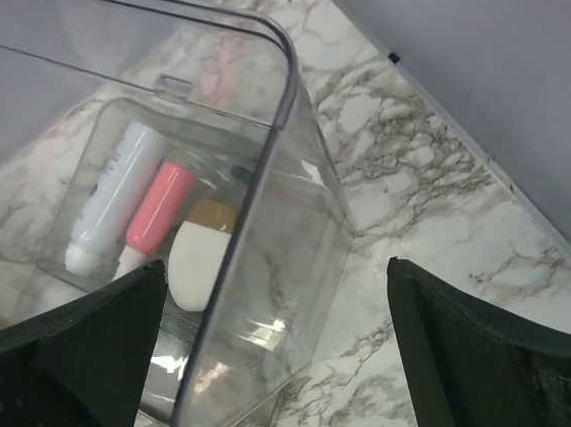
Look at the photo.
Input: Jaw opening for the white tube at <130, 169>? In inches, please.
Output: 1.6
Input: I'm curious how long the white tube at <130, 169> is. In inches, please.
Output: 5.8
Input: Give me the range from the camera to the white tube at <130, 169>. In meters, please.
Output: 0.368
